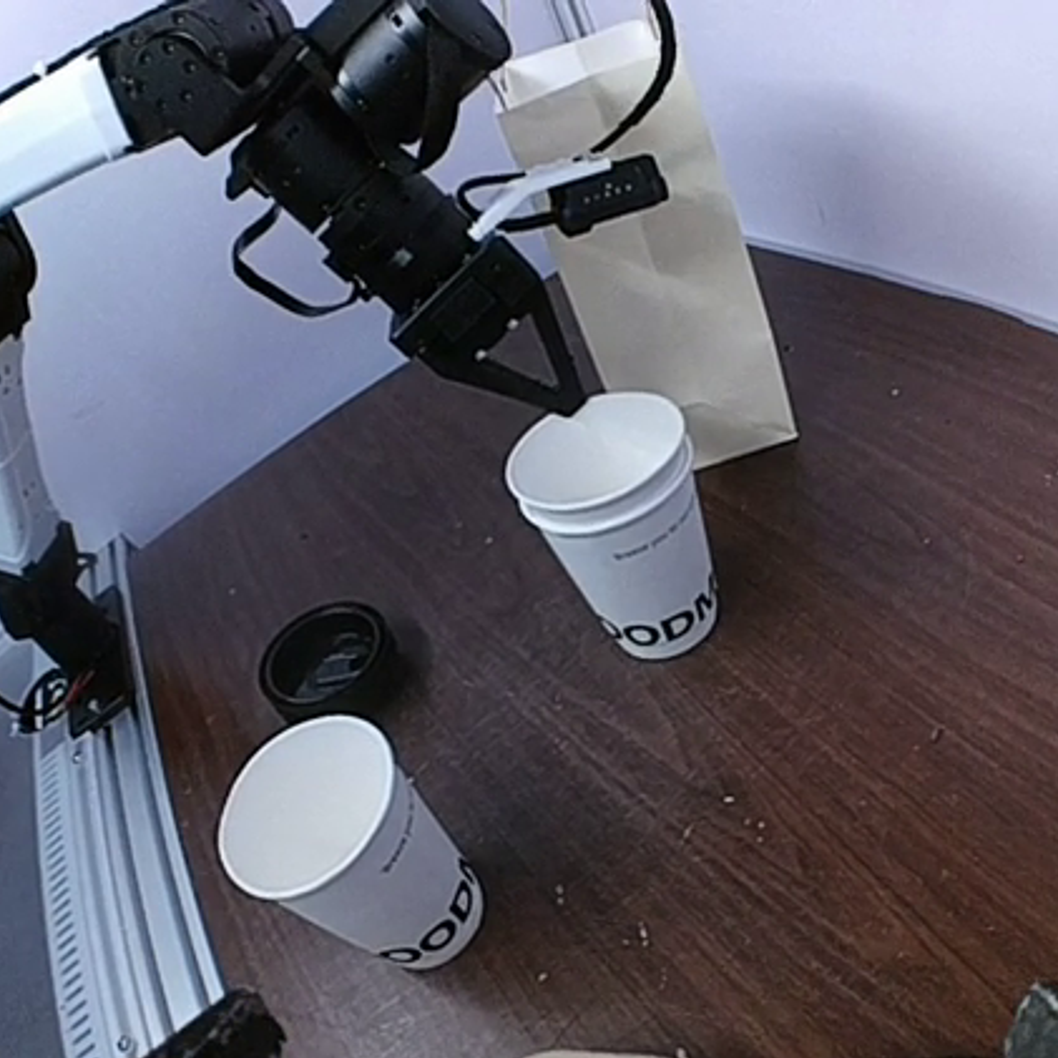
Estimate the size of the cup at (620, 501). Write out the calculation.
Physical size ≈ 14.0 cm
Edge pixels: (576, 413), (693, 647)
Size in pixels = √((693 - 576)² + (647 - 413)²) = 262 px
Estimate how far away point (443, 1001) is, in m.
0.359
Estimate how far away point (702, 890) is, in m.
0.364
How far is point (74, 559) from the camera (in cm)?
60.6
